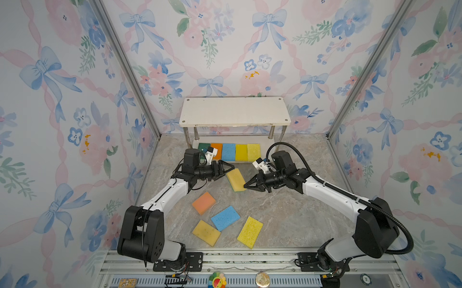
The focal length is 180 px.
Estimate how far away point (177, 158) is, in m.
1.106
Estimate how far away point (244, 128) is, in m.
1.239
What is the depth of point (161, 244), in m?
0.464
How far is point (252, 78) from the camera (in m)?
0.963
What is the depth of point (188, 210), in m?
0.901
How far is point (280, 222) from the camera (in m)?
0.865
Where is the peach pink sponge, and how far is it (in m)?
(203, 203), 0.909 m
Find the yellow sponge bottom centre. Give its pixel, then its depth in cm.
(249, 235), 81.4 cm
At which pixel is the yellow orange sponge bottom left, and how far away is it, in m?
(208, 233), 0.813 m
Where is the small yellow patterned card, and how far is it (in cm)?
(123, 282), 70.1 cm
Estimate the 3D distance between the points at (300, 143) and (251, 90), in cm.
48.1
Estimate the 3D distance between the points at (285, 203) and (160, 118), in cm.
91.7
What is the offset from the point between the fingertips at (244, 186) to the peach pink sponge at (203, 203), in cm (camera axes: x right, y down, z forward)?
-20.0, 11.3, 13.9
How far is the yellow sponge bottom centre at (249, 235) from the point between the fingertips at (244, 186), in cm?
23.5
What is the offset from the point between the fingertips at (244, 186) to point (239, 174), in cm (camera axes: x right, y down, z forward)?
-2.2, -4.7, 3.6
